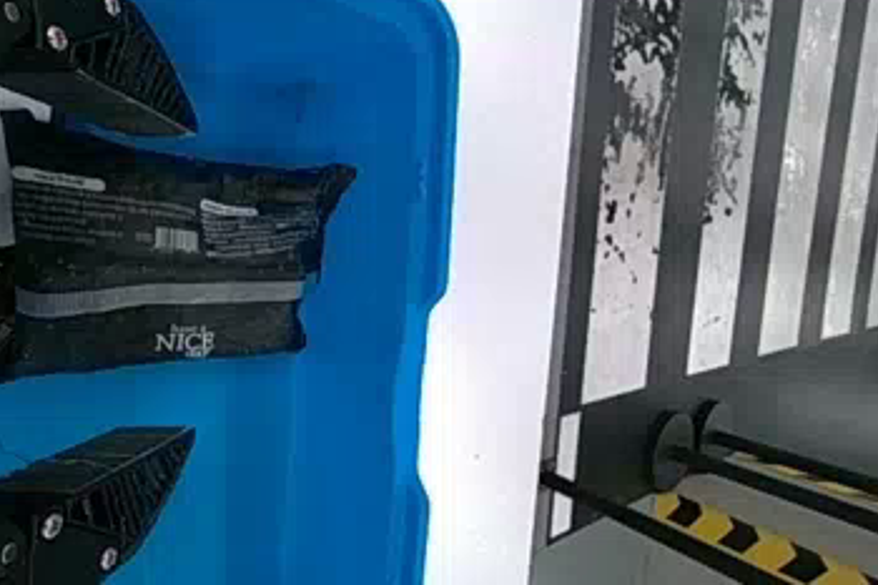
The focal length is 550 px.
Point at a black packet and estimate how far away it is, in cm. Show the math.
Position in the image: (169, 242)
Edge pixels: (17, 249), (302, 290)
Apparent size = sqrt((302 - 17)^2 + (290 - 249)^2) = 288 px
Actual size: about 10.1 cm
Depth = focal length * actual size / apparent size = 550 * 10.1 / 288 = 19.3 cm
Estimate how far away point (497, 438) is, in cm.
36.9
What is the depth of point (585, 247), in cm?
170.1
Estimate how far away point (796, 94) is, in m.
2.561
